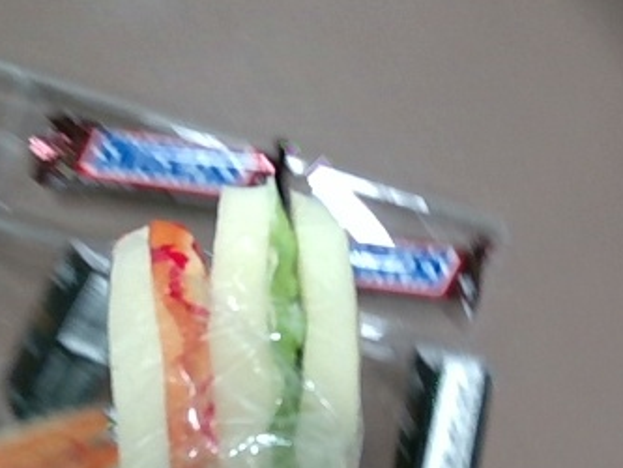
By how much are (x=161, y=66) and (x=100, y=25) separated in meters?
0.044

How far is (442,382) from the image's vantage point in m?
0.300

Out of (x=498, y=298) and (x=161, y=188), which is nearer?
(x=161, y=188)

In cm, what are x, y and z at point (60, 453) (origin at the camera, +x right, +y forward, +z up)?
(-9.3, 25.9, -8.1)

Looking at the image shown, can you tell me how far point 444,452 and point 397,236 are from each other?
17.3 cm

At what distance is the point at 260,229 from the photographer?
0.162 meters

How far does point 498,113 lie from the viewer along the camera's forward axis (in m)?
0.456

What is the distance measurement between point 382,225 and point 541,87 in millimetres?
132

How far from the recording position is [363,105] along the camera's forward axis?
45.1 centimetres

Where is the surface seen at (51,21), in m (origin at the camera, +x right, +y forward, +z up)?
(-0.155, 0.444, 0.126)

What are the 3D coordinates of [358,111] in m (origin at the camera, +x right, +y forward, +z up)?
(0.029, 0.451, 0.074)

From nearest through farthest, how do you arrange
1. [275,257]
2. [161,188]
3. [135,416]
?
[135,416]
[275,257]
[161,188]

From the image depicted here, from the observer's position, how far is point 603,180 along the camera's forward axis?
1.504 ft

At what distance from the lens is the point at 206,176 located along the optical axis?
0.394 meters

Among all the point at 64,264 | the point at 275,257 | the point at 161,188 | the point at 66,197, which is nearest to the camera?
the point at 275,257

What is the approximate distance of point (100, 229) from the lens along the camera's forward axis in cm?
43.4

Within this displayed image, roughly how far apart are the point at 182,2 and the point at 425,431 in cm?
29.5

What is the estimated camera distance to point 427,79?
1.492 ft

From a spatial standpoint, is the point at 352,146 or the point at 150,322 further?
the point at 352,146

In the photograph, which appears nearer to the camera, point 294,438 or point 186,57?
point 294,438

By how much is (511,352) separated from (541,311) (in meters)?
0.032

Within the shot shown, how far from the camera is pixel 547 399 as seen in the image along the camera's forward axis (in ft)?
1.470
